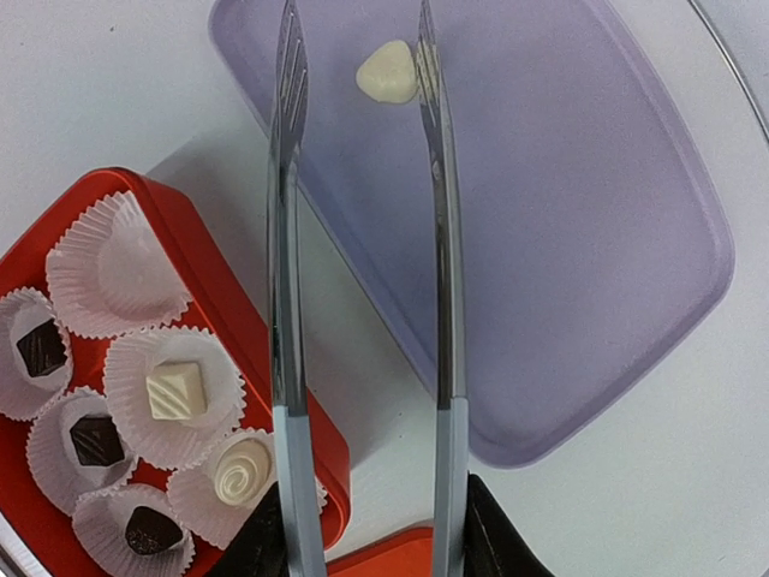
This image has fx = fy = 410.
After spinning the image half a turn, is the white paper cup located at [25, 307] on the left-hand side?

no

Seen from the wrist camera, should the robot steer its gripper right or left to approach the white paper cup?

left

